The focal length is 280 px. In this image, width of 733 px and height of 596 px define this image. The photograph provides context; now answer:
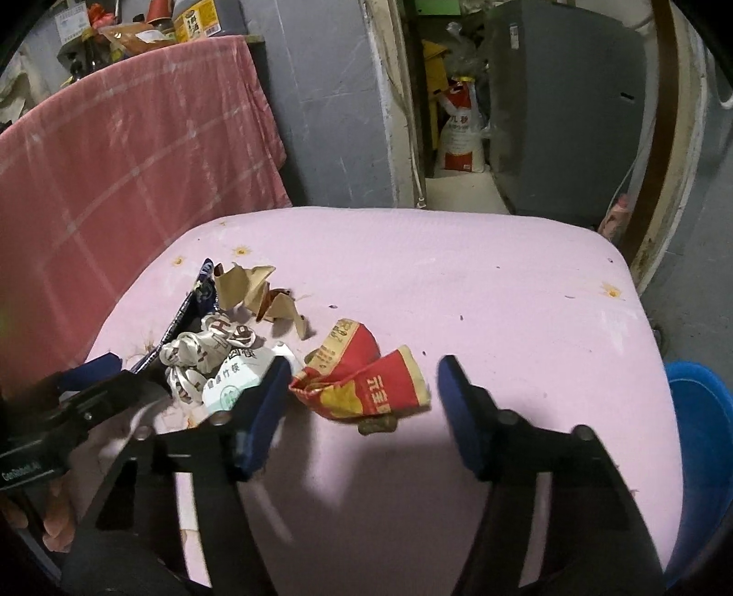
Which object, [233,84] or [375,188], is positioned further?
[375,188]

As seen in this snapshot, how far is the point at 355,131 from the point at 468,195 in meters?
0.83

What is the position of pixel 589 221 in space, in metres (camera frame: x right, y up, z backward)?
(0.889, 0.272, -0.802)

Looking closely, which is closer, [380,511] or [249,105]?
[380,511]

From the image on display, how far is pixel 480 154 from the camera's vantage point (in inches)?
48.72

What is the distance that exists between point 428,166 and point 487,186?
0.32m

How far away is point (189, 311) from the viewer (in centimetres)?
14.4

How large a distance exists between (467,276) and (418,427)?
95 millimetres

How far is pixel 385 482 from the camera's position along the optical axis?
9.3cm

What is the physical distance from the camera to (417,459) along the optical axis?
9.8 centimetres

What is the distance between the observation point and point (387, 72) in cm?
39.9

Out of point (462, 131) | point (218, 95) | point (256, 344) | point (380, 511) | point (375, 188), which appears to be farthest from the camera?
point (462, 131)

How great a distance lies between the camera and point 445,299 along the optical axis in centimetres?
15.4

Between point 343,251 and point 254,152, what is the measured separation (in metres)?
0.34

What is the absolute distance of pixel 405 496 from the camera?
0.286 ft

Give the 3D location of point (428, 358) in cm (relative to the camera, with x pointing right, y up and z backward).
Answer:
(3.3, -3.3, -13.1)

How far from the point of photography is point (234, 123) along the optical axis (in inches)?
14.01

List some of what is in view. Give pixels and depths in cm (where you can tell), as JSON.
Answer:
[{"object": "crumpled white wrapper", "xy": [202, 353], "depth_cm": 13.0}, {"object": "crumpled red-and-yellow wrapper", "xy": [362, 385], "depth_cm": 9.8}, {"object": "white-and-red sack", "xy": [461, 138], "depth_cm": 118.9}, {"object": "blue bucket", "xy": [701, 436]}, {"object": "small white box", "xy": [234, 381], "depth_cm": 12.0}]
